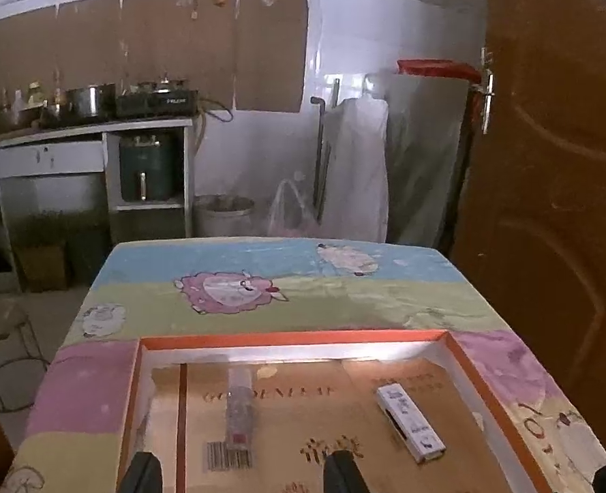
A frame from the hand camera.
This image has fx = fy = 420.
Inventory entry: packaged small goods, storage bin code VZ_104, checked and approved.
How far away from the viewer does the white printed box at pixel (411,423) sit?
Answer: About 30.2 cm
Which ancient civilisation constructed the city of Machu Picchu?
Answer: Machu Picchu was constructed by the Inca civilisation.
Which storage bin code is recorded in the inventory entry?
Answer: Bin code VZ_104
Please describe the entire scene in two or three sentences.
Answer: A table covered with a colourful cloth printed with cartoon sheep holds a shallow orange-rimmed cardboard tray containing a clear, narrow object and a small white printed box. Behind it is a kitchen area with a counter bearing a metal pot and a black stove, and a brown door stands on the right. The tips of two dark gripper fingers are visible at the bottom edge.
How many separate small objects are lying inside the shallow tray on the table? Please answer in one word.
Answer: Two
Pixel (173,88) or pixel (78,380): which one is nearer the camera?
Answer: Pixel (78,380)
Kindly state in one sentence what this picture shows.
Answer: The picture shows a shallow cardboard tray holding small items on a table with a colourful cloth, in a room with a kitchen counter in the background.
